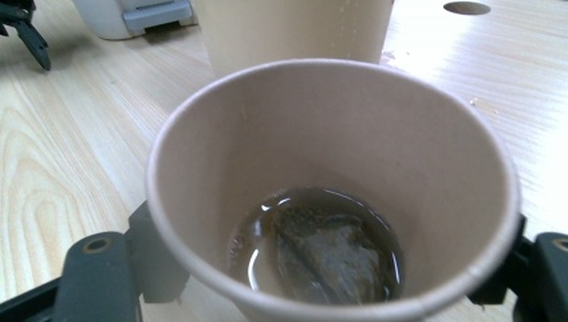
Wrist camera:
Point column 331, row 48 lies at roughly 172 millimetres from the camera.
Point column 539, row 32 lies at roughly 280 millimetres from the camera.
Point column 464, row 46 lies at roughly 269 millimetres from the camera.
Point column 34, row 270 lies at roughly 134 millimetres from the camera.
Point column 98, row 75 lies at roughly 270 millimetres from the camera.
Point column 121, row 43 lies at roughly 323 millimetres from the camera.
